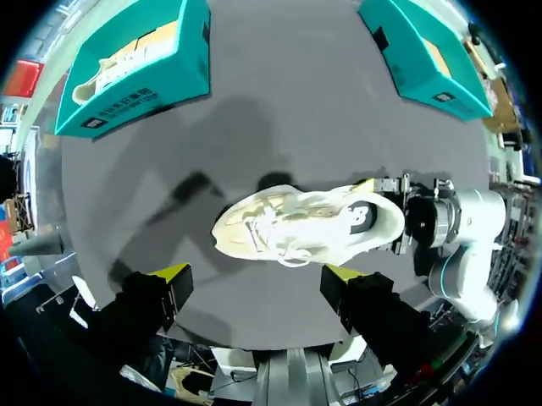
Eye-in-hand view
Compare point column 163, row 335 with point column 254, row 98: which one is closer to the camera?

Point column 254, row 98.

need distance point column 200, row 129 to point column 163, row 335
Use inches.

23.4 inches.

Tell me how far it is between point column 301, row 316 and point column 162, row 244. Use inches.

13.6 inches.

What is the depth value of point column 301, row 316? Use inches.

13.4 inches.

What's the camera's distance to point column 162, row 244? Use inches.

12.8 inches.

need distance point column 152, row 138 to point column 201, row 241
Use inches.

9.0 inches.

